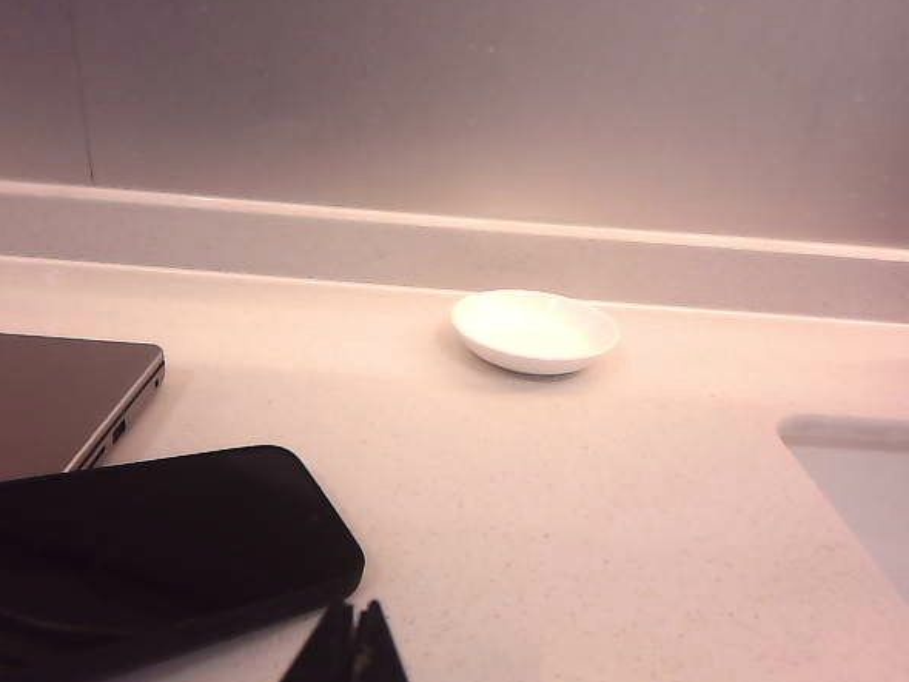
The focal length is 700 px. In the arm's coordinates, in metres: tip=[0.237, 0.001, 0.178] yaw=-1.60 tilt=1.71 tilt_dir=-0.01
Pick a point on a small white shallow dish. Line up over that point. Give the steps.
Small white shallow dish: at (533, 330)
Going straight down, the gripper lands: below the image
Gap right in the image ≈ 0.078 m
Gap up in the image ≈ 0.349 m
Image right, in the arm's axes = (cos(yaw), sin(yaw)) = (cos(-1.60), sin(-1.60)) = (-0.029, -1.000)
Image up, in the arm's axes = (-sin(yaw), cos(yaw)) = (1.000, -0.029)
Move = gap right × image right + gap up × image up = 0.078 × (-0.029, -1.000) + 0.349 × (1.000, -0.029) = (0.347, -0.088) m
Target = tip + move = (0.237, 0.001) + (0.347, -0.088) = (0.584, -0.087) m
Length of the move = √(0.347² + (-0.088)²) = 0.358 m
Lined up to begin with (within 0.02 m)? 0.358 ≥ 0.02, so no
